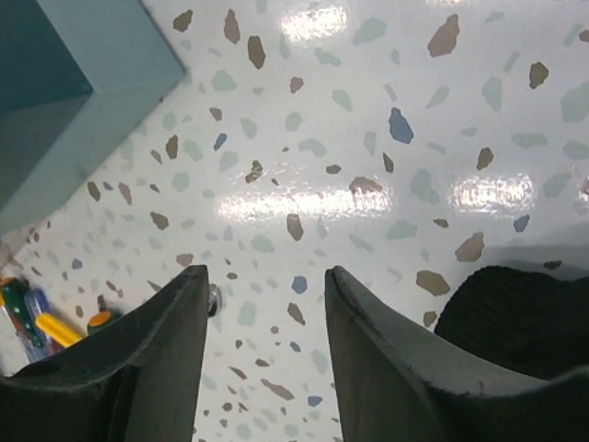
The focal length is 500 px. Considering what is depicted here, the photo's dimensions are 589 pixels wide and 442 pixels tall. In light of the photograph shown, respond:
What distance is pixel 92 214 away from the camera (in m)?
0.450

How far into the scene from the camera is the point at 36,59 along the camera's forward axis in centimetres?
25.5

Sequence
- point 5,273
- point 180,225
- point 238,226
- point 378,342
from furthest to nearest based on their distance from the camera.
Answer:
point 5,273 → point 180,225 → point 238,226 → point 378,342

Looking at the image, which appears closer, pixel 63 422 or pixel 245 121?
pixel 63 422

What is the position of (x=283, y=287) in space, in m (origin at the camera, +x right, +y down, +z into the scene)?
(-0.008, 0.049, 0.373)

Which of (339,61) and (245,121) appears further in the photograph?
(245,121)

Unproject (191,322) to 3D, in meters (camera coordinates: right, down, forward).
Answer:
(-0.024, 0.024, 0.117)

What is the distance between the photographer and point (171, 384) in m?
0.094

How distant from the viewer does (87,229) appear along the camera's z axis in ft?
1.516

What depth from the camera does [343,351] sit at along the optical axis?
0.375ft

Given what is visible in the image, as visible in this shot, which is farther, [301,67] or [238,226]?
[238,226]

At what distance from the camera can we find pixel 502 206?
0.279 meters

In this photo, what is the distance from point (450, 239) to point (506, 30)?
0.118 metres

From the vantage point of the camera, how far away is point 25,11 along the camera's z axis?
0.860ft

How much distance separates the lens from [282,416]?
426 mm

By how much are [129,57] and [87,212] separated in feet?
0.644

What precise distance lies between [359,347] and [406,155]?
215 millimetres

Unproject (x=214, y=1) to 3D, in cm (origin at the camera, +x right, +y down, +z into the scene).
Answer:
(-5.2, -14.1, 31.4)

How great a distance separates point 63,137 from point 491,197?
0.259 meters

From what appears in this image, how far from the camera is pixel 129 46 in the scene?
1.021 ft

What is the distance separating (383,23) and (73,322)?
44.6 cm

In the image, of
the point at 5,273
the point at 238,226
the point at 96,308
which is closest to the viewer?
the point at 238,226

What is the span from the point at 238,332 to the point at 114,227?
0.148 metres
